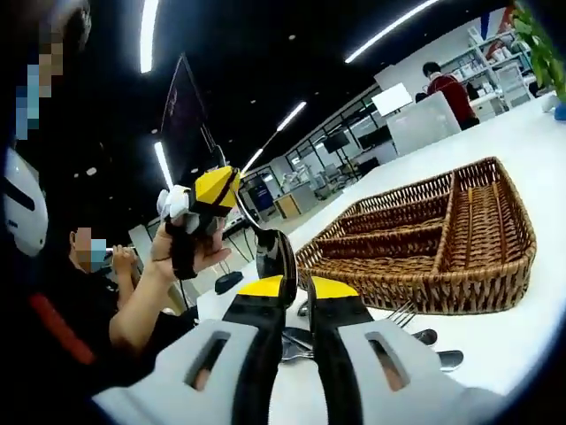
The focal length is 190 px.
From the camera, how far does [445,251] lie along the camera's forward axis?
0.13 m

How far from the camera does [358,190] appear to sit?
30.92 inches

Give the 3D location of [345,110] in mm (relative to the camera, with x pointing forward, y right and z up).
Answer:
(5031, 1589, 2674)

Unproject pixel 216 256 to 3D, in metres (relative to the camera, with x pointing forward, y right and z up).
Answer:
(0.229, -0.102, -0.076)

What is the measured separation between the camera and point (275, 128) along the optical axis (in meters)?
4.77

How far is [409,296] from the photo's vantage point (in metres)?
0.13

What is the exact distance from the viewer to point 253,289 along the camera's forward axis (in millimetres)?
97

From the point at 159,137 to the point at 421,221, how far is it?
3.62 metres

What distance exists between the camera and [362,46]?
8.690 feet

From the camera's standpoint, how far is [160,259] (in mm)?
207

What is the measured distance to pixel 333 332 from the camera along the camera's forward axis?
60 mm

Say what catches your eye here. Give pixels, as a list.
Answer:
- white tabletop [531, 133]
- dark monitor [187, 115]
- spoon [276, 257]

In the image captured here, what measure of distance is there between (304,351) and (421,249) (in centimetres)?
18.2

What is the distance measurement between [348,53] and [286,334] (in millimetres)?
4347

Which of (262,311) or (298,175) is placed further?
(298,175)

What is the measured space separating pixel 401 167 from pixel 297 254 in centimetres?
68.1

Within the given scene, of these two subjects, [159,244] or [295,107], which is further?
[295,107]

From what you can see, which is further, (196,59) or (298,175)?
(298,175)
